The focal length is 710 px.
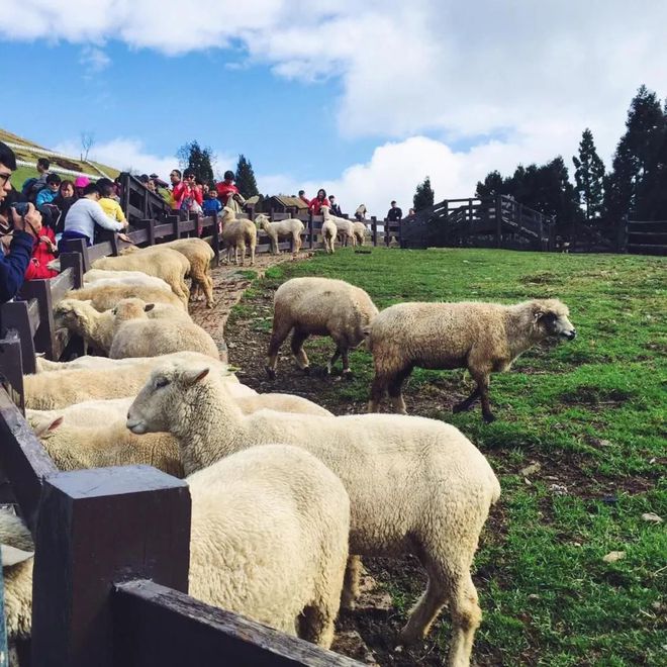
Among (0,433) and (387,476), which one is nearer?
(0,433)

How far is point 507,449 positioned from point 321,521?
3998 mm

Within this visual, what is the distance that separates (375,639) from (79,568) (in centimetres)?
296

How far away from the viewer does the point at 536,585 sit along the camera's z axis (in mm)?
4371

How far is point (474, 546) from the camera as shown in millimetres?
3773

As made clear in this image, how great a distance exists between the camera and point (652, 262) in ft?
67.4

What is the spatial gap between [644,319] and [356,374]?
5304 millimetres

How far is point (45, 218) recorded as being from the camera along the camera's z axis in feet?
30.6

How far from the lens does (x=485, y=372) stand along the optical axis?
753cm

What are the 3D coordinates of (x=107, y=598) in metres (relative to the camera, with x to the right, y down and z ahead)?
(-0.44, 0.52, 1.38)

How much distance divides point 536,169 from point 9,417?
41979 mm

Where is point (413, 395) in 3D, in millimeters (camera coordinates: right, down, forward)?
(952, 736, 8383)

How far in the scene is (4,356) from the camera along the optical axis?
3.62m

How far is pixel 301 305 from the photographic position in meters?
9.54

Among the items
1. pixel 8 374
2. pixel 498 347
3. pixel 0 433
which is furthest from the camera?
pixel 498 347

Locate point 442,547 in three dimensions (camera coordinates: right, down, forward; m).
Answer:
(0.57, 1.12, 3.71)

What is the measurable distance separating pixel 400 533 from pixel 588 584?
56.7 inches

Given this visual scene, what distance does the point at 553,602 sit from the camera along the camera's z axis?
13.8 feet

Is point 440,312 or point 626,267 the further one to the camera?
point 626,267

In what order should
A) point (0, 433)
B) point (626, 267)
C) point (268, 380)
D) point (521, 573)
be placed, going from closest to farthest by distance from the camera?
point (0, 433)
point (521, 573)
point (268, 380)
point (626, 267)

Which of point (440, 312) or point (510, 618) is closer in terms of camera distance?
point (510, 618)

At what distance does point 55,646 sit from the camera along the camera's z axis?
142 centimetres

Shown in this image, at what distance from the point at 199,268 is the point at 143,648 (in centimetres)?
1157
